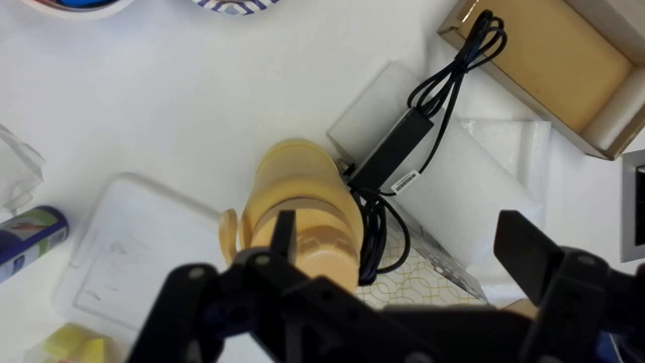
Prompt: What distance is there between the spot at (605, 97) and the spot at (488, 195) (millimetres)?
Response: ~196 mm

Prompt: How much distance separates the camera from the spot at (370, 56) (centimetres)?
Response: The camera is 41.5 cm from the spot at (370, 56).

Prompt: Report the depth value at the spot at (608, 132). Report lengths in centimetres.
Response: Its depth is about 45.9 cm.

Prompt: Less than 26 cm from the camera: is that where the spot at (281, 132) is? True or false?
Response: false

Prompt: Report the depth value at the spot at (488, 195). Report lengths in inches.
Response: I'd say 17.6 in.

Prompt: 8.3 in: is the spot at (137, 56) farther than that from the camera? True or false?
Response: true

